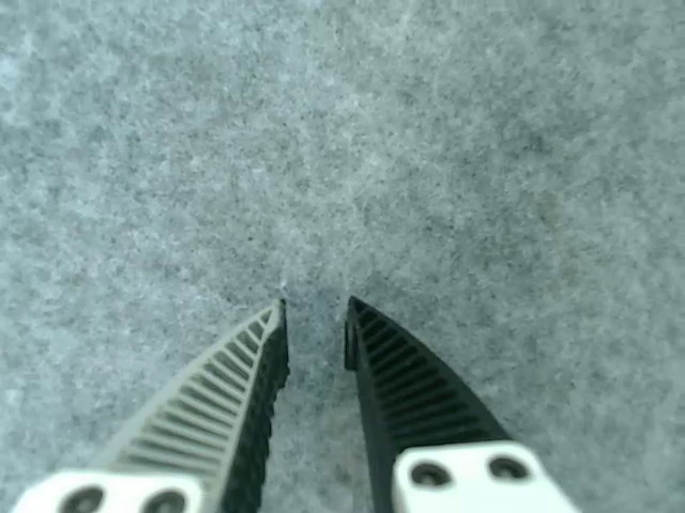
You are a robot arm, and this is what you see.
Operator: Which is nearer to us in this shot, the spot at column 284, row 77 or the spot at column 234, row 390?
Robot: the spot at column 234, row 390
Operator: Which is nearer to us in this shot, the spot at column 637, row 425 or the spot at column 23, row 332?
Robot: the spot at column 23, row 332
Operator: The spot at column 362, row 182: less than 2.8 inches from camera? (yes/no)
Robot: no
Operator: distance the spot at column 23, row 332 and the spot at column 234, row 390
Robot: ~2.5 inches
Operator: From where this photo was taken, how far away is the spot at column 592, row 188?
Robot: ~5.3 inches
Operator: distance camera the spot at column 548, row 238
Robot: ~5.2 inches
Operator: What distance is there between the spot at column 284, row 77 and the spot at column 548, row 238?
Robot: ~3.2 inches
